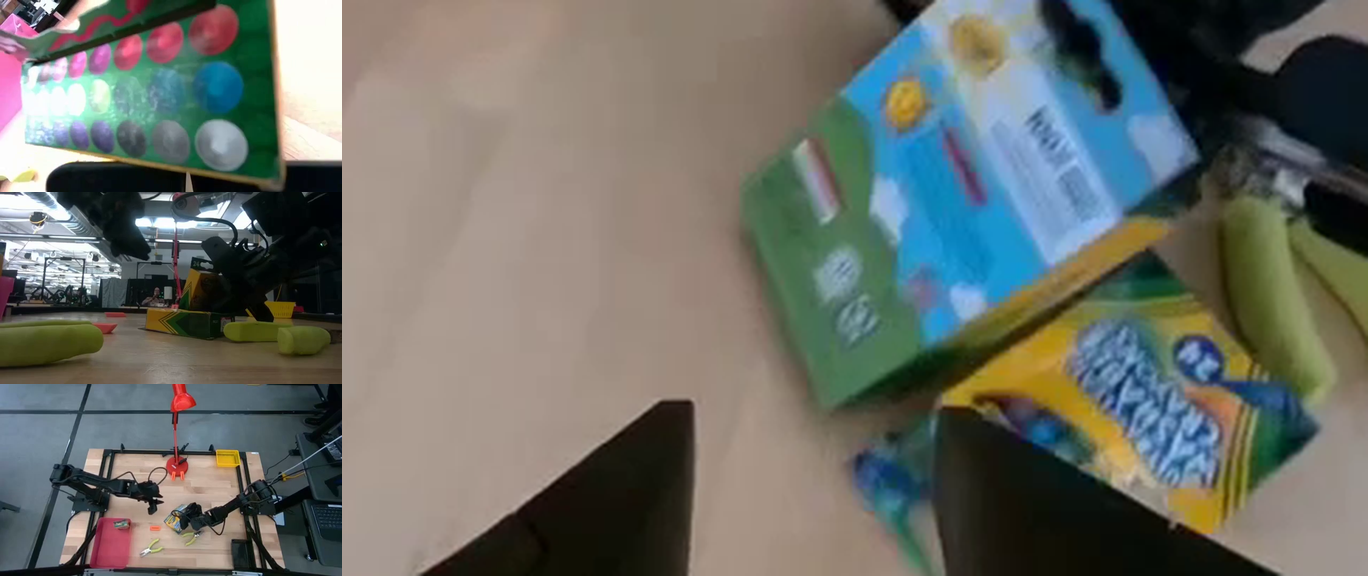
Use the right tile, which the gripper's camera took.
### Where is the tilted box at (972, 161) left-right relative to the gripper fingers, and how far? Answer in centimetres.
Right 4.6 centimetres

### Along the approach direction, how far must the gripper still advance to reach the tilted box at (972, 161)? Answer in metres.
0.111 metres

